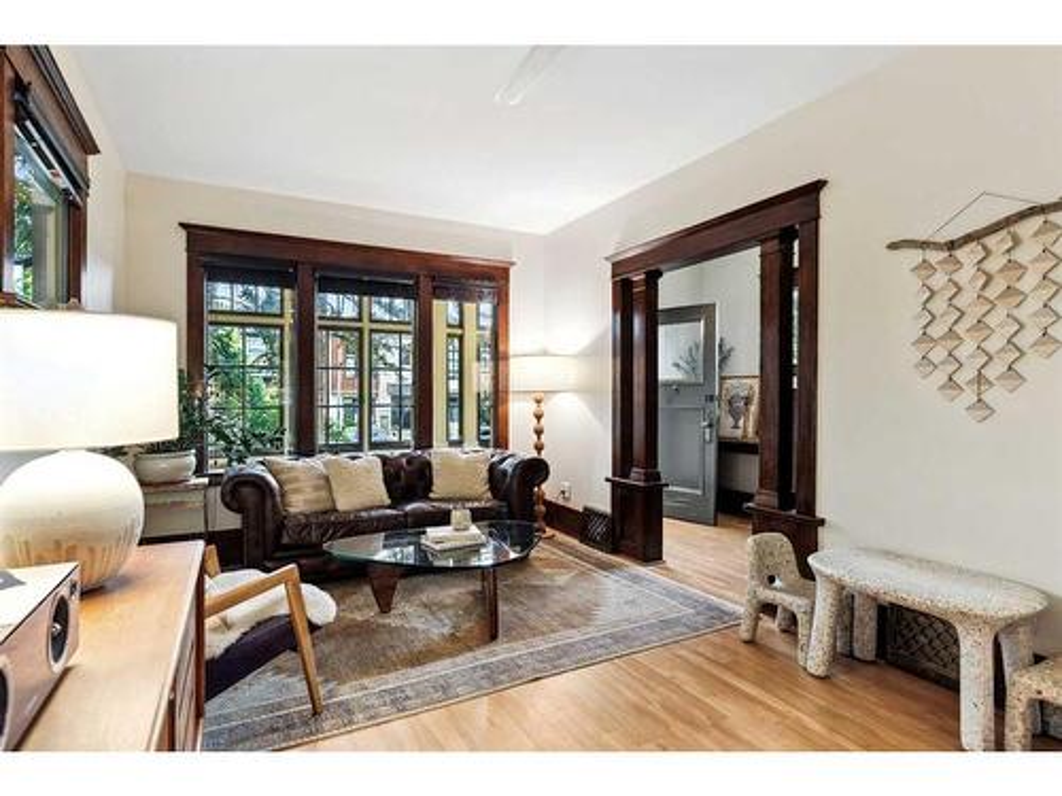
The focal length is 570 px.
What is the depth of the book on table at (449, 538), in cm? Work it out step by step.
Edges: (420, 539), (486, 538)
Actual size ≈ 35.1 cm
Size in the image = √((486 − 420)² + (539 − 538)²) = 66 px
Distance = focal length × actual size / size in the image = 570 × 35.1 / 66 = 303.1 cm
